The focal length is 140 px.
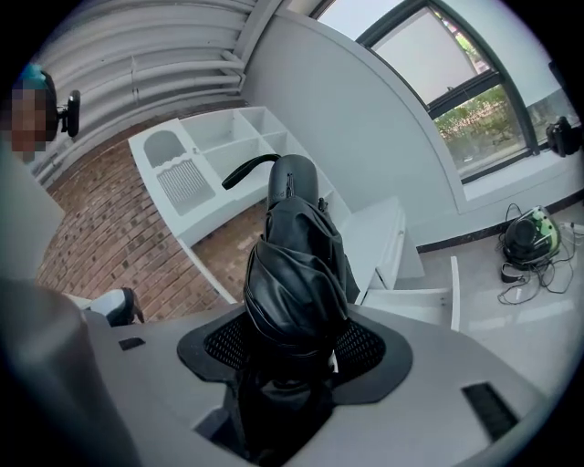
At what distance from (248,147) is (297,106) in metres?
0.677

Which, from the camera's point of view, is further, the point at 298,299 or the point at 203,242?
the point at 203,242

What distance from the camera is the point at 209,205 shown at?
0.507 m

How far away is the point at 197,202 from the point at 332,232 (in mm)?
602

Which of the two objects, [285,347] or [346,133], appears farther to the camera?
[346,133]

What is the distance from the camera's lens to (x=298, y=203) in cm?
8.9

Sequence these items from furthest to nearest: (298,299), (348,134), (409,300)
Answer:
(348,134) > (409,300) > (298,299)

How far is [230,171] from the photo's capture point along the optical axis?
2.813 ft

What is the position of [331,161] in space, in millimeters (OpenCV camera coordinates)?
(338, -626, 1084)

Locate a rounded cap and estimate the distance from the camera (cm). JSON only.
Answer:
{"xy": [292, 178], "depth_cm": 10.6}

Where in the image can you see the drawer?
(453, 295)

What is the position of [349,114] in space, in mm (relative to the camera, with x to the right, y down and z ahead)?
(423, -900, 794)

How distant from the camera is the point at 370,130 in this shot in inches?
30.79

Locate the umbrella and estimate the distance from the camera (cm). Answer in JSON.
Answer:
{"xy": [294, 274], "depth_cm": 7.5}

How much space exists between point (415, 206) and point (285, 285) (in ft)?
4.209

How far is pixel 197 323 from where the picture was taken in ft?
0.200

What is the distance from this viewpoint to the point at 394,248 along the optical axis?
510 millimetres

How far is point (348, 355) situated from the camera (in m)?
0.073

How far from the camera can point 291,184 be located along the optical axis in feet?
0.343

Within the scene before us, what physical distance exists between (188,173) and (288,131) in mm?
783
